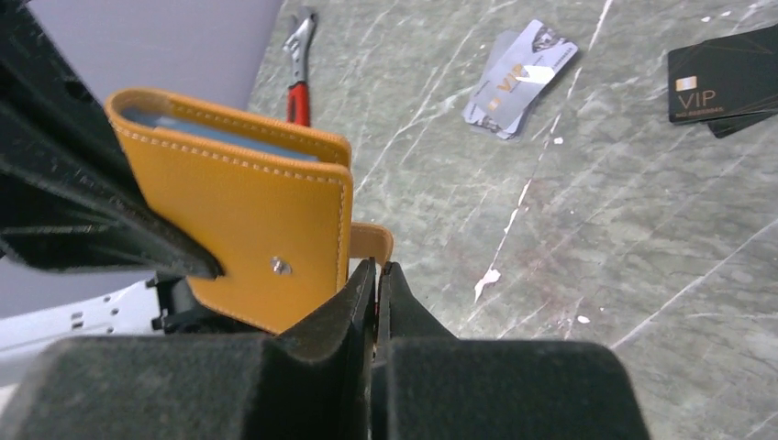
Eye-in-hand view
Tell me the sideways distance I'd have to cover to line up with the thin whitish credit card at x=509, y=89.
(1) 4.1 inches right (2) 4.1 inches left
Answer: (1) 4.1 inches right
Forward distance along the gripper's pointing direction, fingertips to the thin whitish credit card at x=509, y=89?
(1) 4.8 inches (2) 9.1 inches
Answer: (2) 9.1 inches
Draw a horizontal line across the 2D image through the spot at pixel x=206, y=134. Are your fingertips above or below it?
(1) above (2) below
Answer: (2) below
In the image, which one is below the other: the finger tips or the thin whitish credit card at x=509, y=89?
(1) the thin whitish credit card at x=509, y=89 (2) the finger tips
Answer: (2) the finger tips
